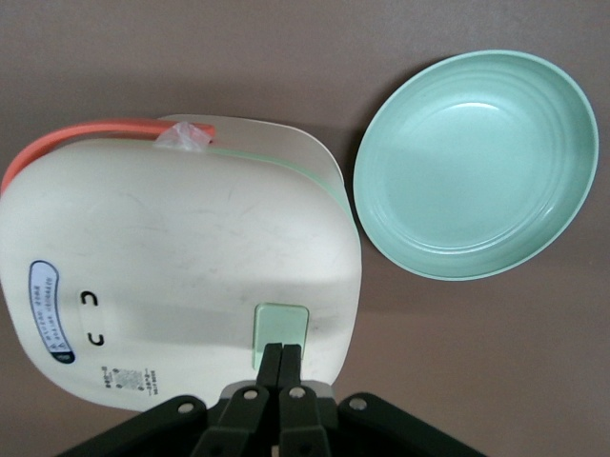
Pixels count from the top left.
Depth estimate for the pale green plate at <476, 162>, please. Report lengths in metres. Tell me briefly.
Close to 0.32 m.

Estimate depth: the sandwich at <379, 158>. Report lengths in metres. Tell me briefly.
No sandwich in view, so I can't say.

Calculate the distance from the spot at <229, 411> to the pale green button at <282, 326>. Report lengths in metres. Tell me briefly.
The distance is about 0.08 m.

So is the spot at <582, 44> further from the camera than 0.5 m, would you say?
no

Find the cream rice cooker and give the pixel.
<182, 286>

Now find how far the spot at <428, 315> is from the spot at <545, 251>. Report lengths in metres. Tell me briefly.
It comes to 0.13 m.

